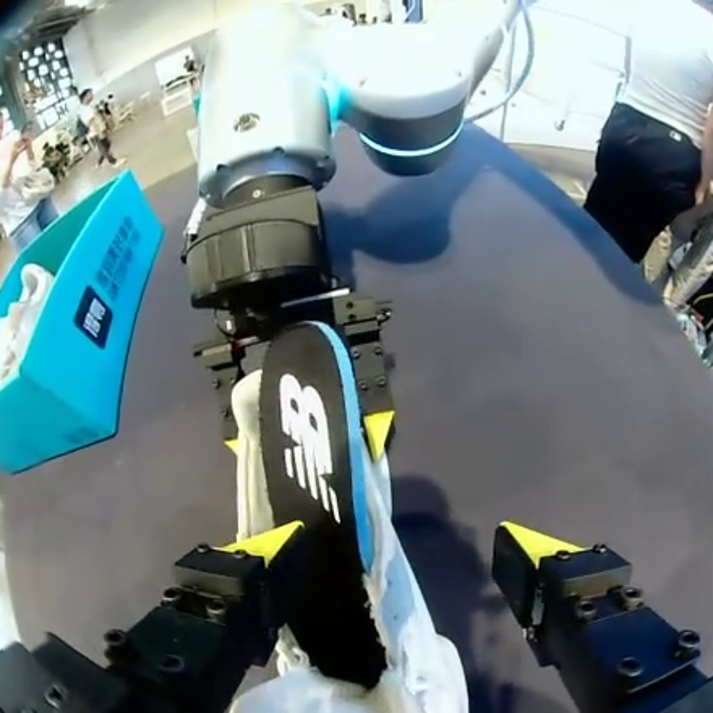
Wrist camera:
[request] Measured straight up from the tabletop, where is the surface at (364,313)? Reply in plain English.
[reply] Relative to the tabletop, the height of the surface at (364,313) is 94 millimetres.
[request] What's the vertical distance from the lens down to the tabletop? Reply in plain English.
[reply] The camera is 249 millimetres above the tabletop.
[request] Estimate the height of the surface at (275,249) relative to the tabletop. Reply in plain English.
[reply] Relative to the tabletop, the height of the surface at (275,249) is 161 millimetres.
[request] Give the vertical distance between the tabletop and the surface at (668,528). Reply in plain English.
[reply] Relative to the tabletop, the height of the surface at (668,528) is 0 millimetres.
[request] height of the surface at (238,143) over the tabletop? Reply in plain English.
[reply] Relative to the tabletop, the height of the surface at (238,143) is 188 millimetres.
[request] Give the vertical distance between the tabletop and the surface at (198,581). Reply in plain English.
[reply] The surface at (198,581) is 175 millimetres above the tabletop.
